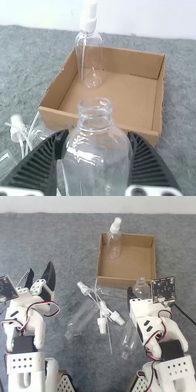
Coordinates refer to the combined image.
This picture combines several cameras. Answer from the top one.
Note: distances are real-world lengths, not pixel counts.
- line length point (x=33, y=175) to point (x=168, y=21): 430 mm
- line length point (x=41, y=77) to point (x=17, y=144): 141 mm
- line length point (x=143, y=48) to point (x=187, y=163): 262 mm
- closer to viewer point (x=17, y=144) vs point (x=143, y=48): point (x=17, y=144)
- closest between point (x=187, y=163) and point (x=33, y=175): point (x=33, y=175)
